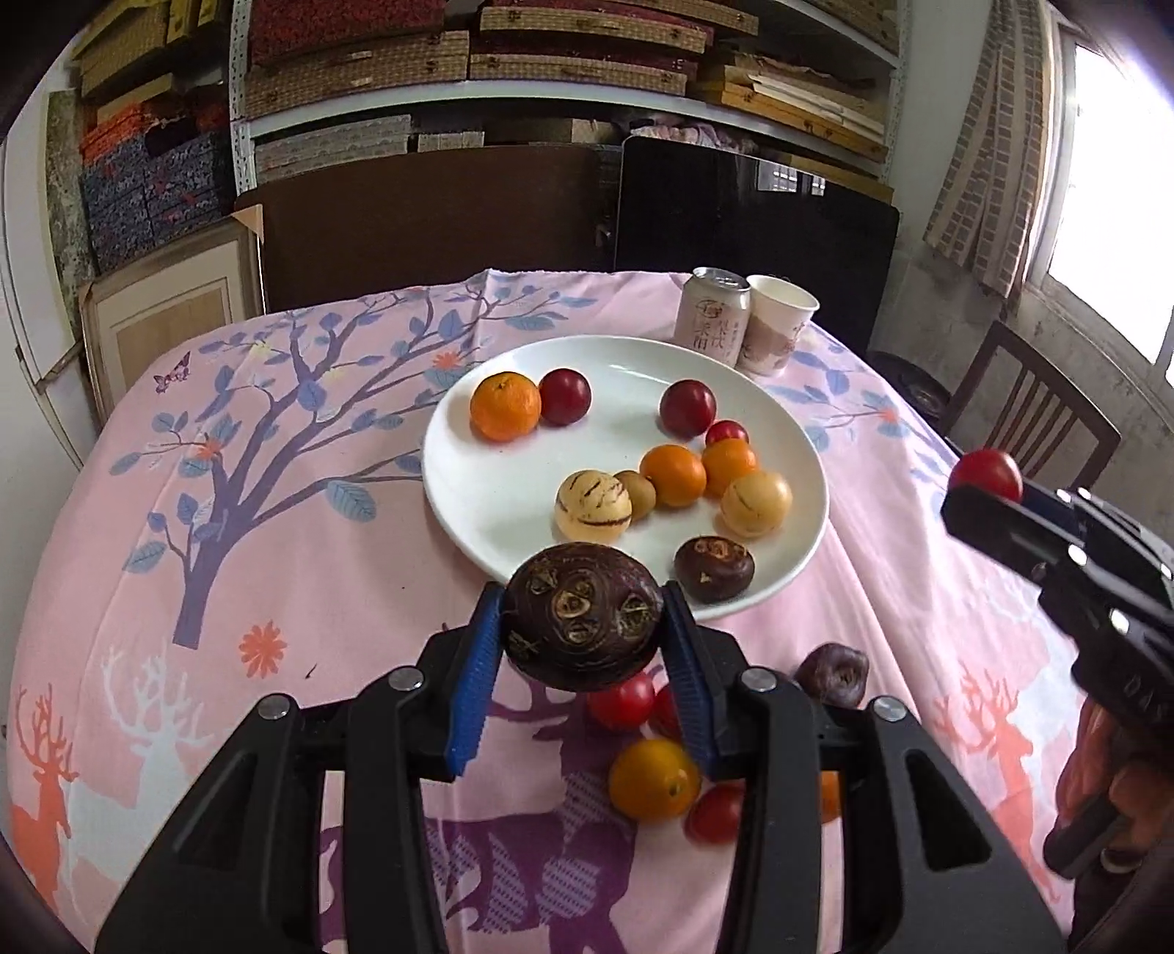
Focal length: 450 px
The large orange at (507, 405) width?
around 4.6 cm
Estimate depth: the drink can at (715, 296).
around 34.9 cm
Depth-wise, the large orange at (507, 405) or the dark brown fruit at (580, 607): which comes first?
the dark brown fruit
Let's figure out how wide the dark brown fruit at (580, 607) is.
around 3.8 cm
